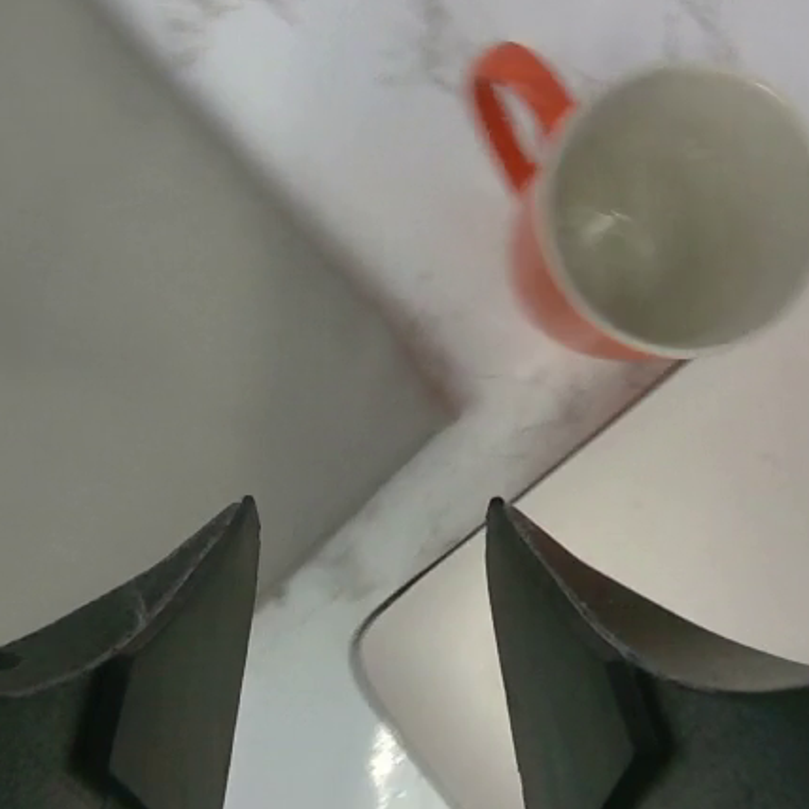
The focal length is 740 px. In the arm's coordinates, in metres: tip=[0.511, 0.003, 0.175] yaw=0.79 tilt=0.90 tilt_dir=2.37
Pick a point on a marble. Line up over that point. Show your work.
Marble: at (327, 68)
Spot straight below the gripper: (378, 484)
Gap right in the image ≈ -0.020 m
Gap up in the image ≈ 0.173 m
Image right, in the arm's axes = (cos(yaw), sin(yaw)) = (cos(0.79), sin(0.79)) = (0.704, 0.710)
Image up, in the arm's axes = (-sin(yaw), cos(yaw)) = (-0.710, 0.704)
Move = gap right × image right + gap up × image up = -0.020 × (0.704, 0.710) + 0.173 × (-0.710, 0.704) = (-0.137, 0.108) m
Goal = tip + move = (0.511, 0.003) + (-0.137, 0.108) = (0.374, 0.111) m
Length of the move = √((-0.137)² + 0.108²) = 0.174 m
Already lined up (within 0.02 m)? 0.174 ≥ 0.02, so no
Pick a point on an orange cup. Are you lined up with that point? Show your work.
Orange cup: at (651, 193)
Spot straight below the gripper: (378, 484)
Gap right in the image ≈ 0.100 m
Gap up in the image ≈ 0.108 m
Image right, in the arm's axes = (cos(yaw), sin(yaw)) = (cos(0.79), sin(0.79)) = (0.704, 0.710)
Image up, in the arm's axes = (-sin(yaw), cos(yaw)) = (-0.710, 0.704)
Move = gap right × image right + gap up × image up = 0.100 × (0.704, 0.710) + 0.108 × (-0.710, 0.704) = (-0.006, 0.147) m
Goal = tip + move = (0.511, 0.003) + (-0.006, 0.147) = (0.505, 0.150) m
Length of the move = √((-0.006)² + 0.147²) = 0.147 m
Lined up (within 0.02 m)? 0.147 ≥ 0.02, so no
